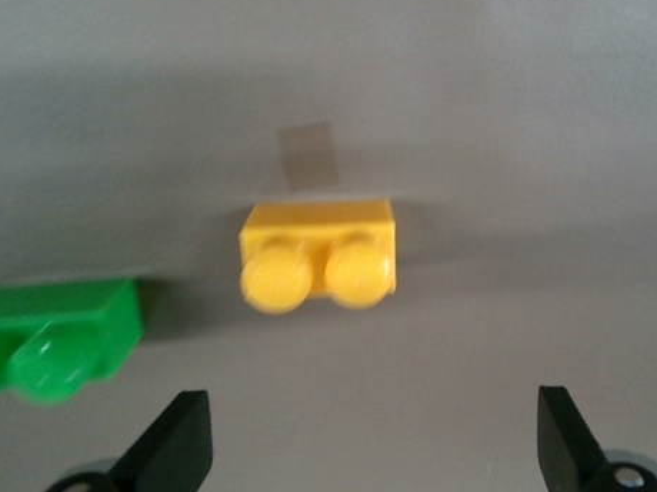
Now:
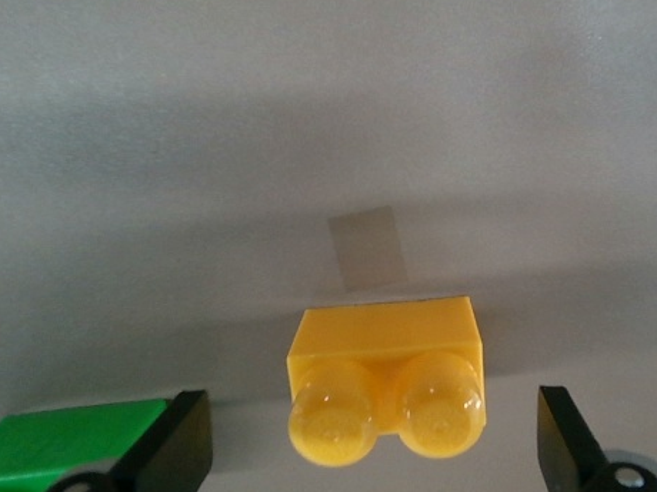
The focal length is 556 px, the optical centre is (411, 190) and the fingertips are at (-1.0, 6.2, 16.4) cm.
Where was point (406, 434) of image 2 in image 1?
[333, 288]
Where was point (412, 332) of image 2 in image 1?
[341, 219]
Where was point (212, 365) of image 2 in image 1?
[173, 249]
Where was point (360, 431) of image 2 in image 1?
[297, 284]
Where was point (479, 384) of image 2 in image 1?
[391, 253]
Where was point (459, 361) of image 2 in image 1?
[376, 238]
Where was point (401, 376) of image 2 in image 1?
[331, 248]
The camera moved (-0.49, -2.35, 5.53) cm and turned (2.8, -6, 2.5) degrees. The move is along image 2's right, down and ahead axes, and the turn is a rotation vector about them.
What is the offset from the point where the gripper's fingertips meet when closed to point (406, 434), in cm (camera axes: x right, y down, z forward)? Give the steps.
Match in image 1: (333, 288)
Lens distortion: small
Without the rotation = (333, 288) rotated by (-2.8, 6, -2.5) degrees = (396, 317)
Shift in y = 317 − 434 = -117 px
Pixels from centre = 317 − 190 = 127 px
Depth = (focal length × move down − pixels from centre × move ahead) / shift = (556 × (-2.35) − 127 × 5.53) / (-117) = (-1306.6 − 702.31) / (-117) = -2008.91 / (-117) = 17.2 cm
Right of the camera = (x − centre x) × depth / focal length = (406 − 411) × 17.2 / 556 = -0.2 cm
Down from the camera = (y − centre y) × depth / focal length = (434 − 190) × 17.2 / 556 = 7.5 cm
From the fingertips = (right, down, depth) − fingertips = (-0.2, 7.5, 17.2) − (-1.0, 6.2, 16.4) = (0.8, 1.3, 0.8) cm
If I closed now, would that point be between the fingertips? maybe
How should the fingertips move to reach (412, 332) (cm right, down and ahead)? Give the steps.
Match in image 1: (341, 219)
Lens distortion: small
Without the rotation = (341, 219) rotated by (-2.8, 6, -2.5) degrees = (401, 248)
Shift in y = 248 − 332 = -84 px
Pixels from centre = 248 − 190 = 58 px
Depth = (focal length × move down − pixels from centre × move ahead) / shift = (556 × (-2.35) − 58 × 5.53) / (-84) = (-1306.6 − 320.74) / (-84) = -1627.34 / (-84) = 19.4 cm
Right of the camera = (x − centre x) × depth / focal length = (412 − 411) × 19.4 / 556 = 0.0 cm
Down from the camera = (y − centre y) × depth / focal length = (332 − 190) × 19.4 / 556 = 5.0 cm
From the fingertips = (right, down, depth) − fingertips = (0.0, 5.0, 19.4) − (-1.0, 6.2, 16.4) = (1.0, -1.2, 3.0) cm
If I closed now, would that point be between the fingertips? no
